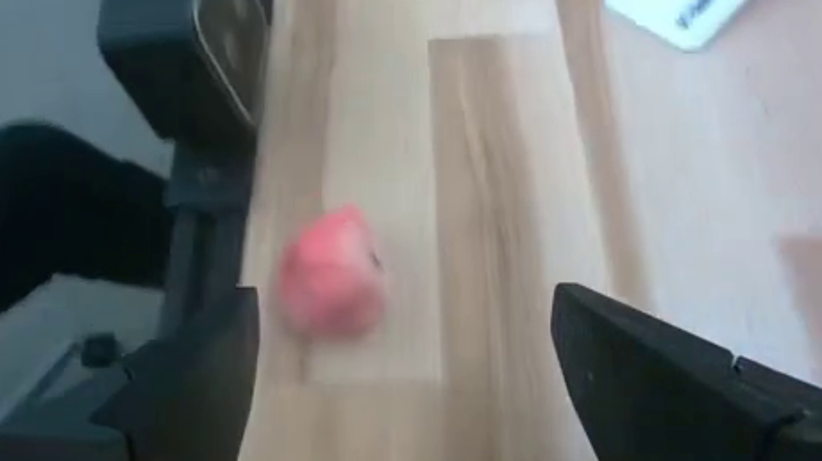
[request] What advance is still needed to bring the fingertips level with the dark box seen at (181,27)?
Options: 2.4cm | 4.3cm
[reply] 4.3cm
[request] To line the hand up with the dark box seen at (181,27), how far left or right, and how far up or down?
Options: 5.0cm to the right, then 4.7cm up | 5.0cm to the left, then 4.7cm down | 5.0cm to the right, then 4.7cm down | 5.0cm to the left, then 4.7cm up
[reply] 5.0cm to the left, then 4.7cm up
